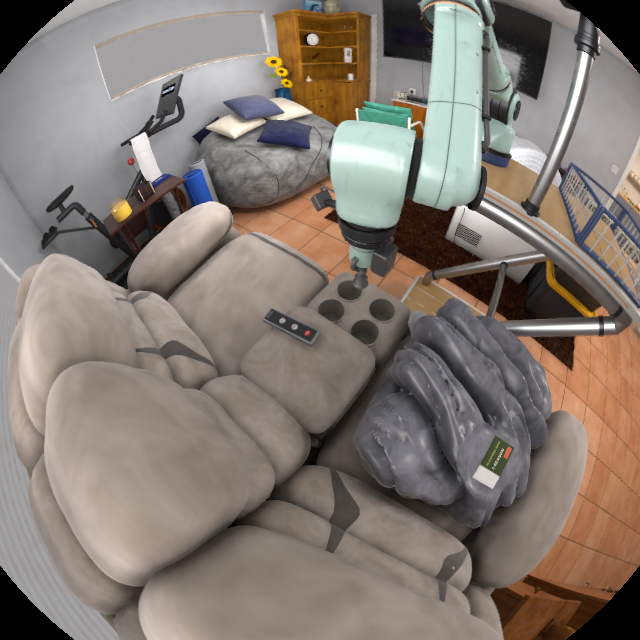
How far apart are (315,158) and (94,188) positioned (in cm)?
196.6

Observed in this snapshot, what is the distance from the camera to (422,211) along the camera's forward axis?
1.849 metres

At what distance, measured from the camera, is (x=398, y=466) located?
0.365 meters

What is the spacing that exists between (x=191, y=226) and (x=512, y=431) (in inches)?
47.32

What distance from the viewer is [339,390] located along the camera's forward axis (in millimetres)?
554

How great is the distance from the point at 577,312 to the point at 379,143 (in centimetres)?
178.7

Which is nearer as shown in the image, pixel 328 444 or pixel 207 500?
pixel 207 500

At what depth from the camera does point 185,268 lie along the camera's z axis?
2.777 feet

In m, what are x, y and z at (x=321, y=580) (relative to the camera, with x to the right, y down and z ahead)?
(0.002, 0.293, 0.160)

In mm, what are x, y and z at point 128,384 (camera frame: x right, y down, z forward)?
(-251, 84, 241)

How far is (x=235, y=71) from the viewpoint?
1.430 metres

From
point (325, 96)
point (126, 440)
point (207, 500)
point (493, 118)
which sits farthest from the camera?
point (325, 96)

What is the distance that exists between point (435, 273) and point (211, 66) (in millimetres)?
2720

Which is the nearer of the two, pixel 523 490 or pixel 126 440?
pixel 126 440

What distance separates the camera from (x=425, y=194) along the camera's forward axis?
183 mm

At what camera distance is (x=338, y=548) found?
0.274m

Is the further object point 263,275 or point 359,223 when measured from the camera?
point 263,275

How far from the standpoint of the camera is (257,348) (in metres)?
0.621

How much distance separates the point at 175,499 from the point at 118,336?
35.6 cm

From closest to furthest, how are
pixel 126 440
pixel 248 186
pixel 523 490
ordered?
1. pixel 126 440
2. pixel 523 490
3. pixel 248 186

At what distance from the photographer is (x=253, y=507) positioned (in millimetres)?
330

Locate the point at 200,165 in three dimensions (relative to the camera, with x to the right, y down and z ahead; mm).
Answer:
(-883, -1142, 1392)

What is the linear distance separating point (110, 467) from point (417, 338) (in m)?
0.615
